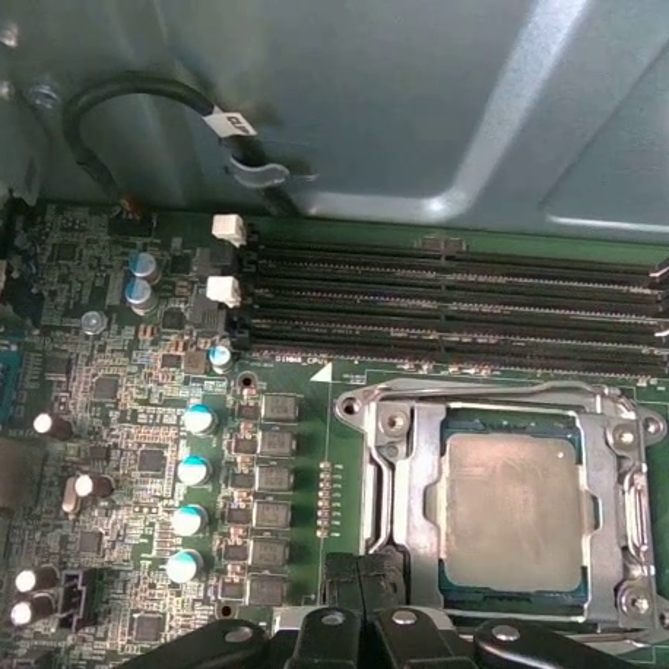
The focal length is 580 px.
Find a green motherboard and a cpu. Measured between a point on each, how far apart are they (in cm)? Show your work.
Green motherboard: pixel (132, 438), depth ≈ 17.3 cm
Cpu: pixel (510, 504), depth ≈ 16.4 cm
Offset in the image plane ≈ 11.2 cm
Depth offset = 17.3 - 16.4 = 0.9 cm
Straight-line distance = sqrt(offset in the image plane^2 + depth offset^2) = sqrt(11.2^2 + 0.9^2) = 11.2 cm
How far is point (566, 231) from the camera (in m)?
0.19
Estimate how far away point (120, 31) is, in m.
0.12
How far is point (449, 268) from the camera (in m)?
0.19
